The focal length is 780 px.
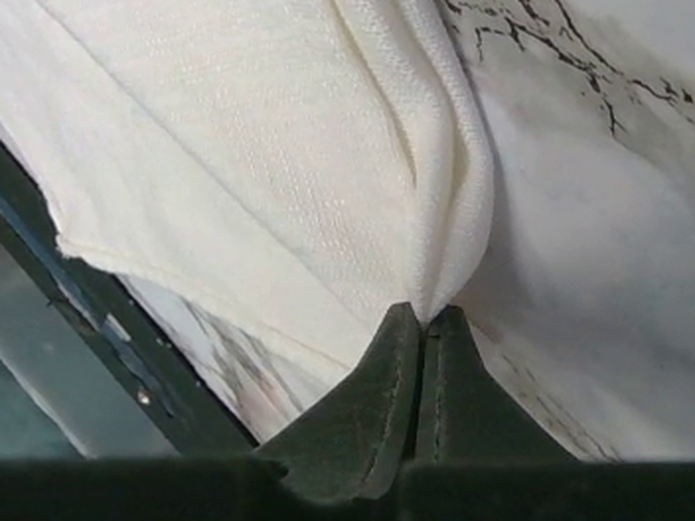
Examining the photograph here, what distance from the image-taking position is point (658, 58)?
91mm

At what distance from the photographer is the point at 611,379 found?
5.43 inches

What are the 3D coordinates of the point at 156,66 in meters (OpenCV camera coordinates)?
(-0.043, -0.045, 0.185)

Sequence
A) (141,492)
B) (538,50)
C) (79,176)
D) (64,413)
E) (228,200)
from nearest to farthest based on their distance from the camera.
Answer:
(141,492) → (538,50) → (228,200) → (79,176) → (64,413)

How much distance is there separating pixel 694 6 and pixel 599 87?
0.062ft

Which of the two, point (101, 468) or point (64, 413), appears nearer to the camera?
point (101, 468)

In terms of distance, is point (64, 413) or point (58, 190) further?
point (64, 413)

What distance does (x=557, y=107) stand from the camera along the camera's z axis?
108 millimetres

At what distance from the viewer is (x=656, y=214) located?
0.349 ft

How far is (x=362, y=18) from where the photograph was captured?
4.79 inches

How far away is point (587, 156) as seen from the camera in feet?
0.360

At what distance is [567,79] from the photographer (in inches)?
4.09

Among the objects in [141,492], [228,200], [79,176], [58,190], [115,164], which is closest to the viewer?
[141,492]

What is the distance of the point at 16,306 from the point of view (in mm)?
585

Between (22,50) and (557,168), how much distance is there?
0.646ft

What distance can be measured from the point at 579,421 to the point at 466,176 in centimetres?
5.9

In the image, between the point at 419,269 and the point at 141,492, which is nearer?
the point at 141,492

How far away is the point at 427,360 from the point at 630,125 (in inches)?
1.75

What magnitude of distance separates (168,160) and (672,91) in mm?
155

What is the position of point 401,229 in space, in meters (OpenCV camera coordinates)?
(0.011, -0.006, 0.151)

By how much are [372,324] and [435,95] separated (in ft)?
0.250

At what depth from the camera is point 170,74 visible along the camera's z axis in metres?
0.182

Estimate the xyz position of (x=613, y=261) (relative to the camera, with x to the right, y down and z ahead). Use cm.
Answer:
(4.2, 0.0, 11.9)
